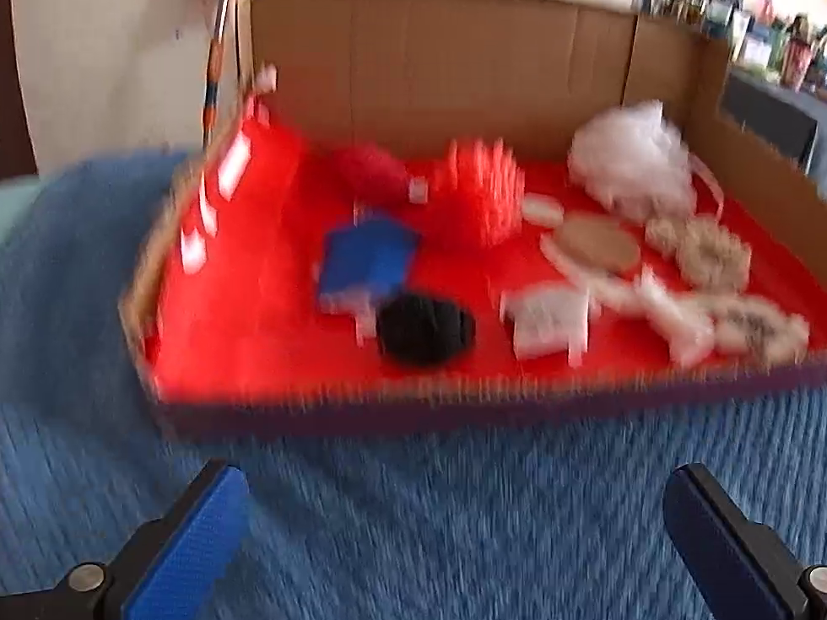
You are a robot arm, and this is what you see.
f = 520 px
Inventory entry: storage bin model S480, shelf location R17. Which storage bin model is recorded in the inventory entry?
S480
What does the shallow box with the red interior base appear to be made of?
Cardboard
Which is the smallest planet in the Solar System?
Mercury
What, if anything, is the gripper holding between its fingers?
Nothing
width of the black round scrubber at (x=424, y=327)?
About 4.0 centimetres
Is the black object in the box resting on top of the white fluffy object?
No, the black object is lying apart from the white fluffy object.
